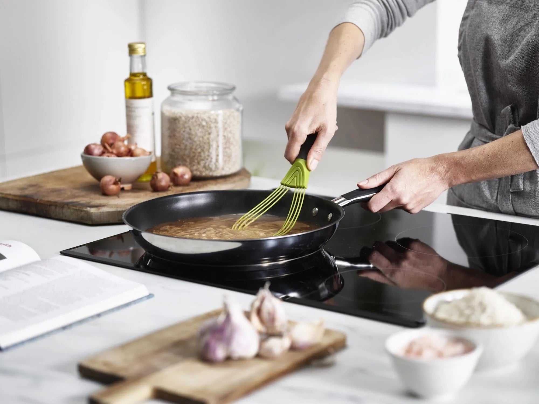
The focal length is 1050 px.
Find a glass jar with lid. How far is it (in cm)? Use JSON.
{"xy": [202, 128], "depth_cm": 178.6}
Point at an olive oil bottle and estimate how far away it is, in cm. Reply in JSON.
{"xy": [140, 104], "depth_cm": 178.6}
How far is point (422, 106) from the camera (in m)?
2.395
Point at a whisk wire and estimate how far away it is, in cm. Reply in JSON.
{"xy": [277, 194], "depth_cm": 158.3}
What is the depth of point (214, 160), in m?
1.797
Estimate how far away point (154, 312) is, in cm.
124.2
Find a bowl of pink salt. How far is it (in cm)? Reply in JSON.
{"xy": [432, 361], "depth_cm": 103.8}
